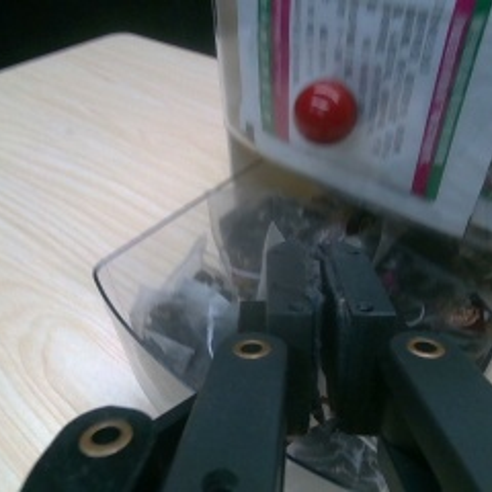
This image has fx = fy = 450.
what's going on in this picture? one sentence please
a dark robot gripper is reaching into a clear plastic container of small packets on a light wooden table, with a red ball-shaped knob and a printed label on the container's upper part.
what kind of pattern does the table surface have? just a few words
pale wood grain
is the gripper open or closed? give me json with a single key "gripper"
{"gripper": "closed"}
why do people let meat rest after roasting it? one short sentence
resting helps the meat hold on to its juices when you cut it.
